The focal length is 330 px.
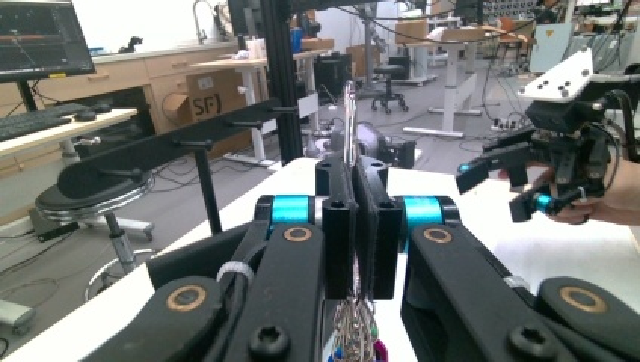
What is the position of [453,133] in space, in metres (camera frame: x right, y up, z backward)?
(1.032, 0.368, -2.530)

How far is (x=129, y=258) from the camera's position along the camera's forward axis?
113.8cm

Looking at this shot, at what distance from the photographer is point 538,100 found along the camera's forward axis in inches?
12.49

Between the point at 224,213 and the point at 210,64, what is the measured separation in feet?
6.439

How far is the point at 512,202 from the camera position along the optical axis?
29.8 cm

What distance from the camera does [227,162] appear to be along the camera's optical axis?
2.505 meters

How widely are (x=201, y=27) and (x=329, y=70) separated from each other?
4.446 ft

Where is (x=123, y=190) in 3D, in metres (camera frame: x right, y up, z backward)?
(-0.585, -0.029, -0.966)

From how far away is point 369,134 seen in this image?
2.051 meters

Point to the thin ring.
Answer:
[349, 113]

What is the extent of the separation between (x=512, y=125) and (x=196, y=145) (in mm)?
2813

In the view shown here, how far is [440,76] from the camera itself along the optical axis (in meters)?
4.604

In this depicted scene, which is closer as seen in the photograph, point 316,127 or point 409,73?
point 316,127

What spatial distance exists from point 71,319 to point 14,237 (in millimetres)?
1951

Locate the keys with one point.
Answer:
(352, 332)

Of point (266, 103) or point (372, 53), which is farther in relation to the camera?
point (372, 53)

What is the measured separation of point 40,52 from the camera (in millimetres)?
1389

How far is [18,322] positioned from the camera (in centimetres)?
115.2

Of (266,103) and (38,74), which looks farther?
(38,74)

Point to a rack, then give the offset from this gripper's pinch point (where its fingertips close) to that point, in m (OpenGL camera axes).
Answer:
(165, 148), offset (-0.137, 0.034, -0.155)
